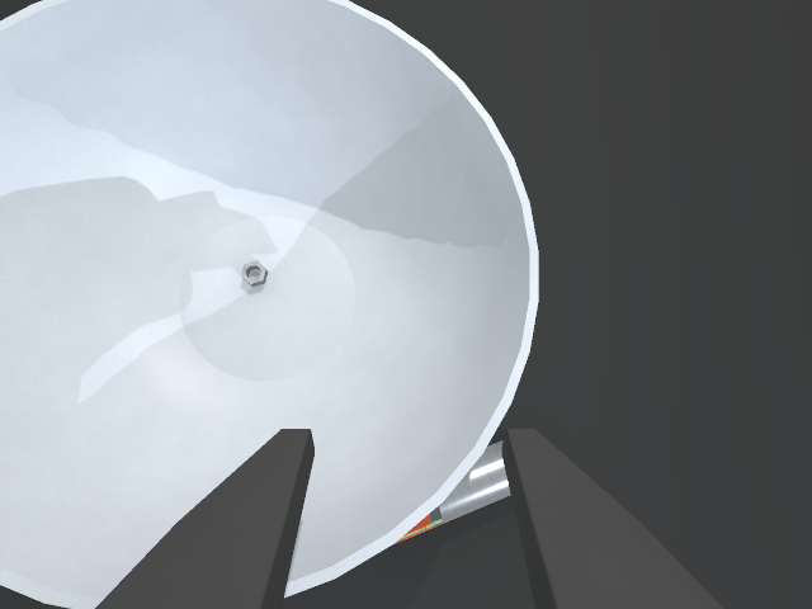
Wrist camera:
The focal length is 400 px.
What's the distance to the surface at (457, 206) from the camera position?
[1] 16.1 centimeters
[2] 28.1 centimeters
[3] 5.2 centimeters
[4] 9.2 centimeters
Answer: [1] 16.1 centimeters
Horizontal alignment with the nut requires moving which way, left or right?
[1] right
[2] left
Answer: [2] left
What's the forward offset of the nut from the fingertips along the tool axis?
[1] 18.2 centimeters
[2] 9.1 centimeters
Answer: [2] 9.1 centimeters
For the next grasp on the bowl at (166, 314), shift left or shift right?
[1] left
[2] right
Answer: [1] left
What is the fingertip distance to the surface at (109, 467)?
[1] 4.0 centimeters
[2] 2.5 centimeters
[3] 6.4 centimeters
[4] 10.3 centimeters
Answer: [4] 10.3 centimeters
aligned with the surface at (457, 206) within 5 centimeters?
[1] Yes
[2] No
Answer: [1] Yes
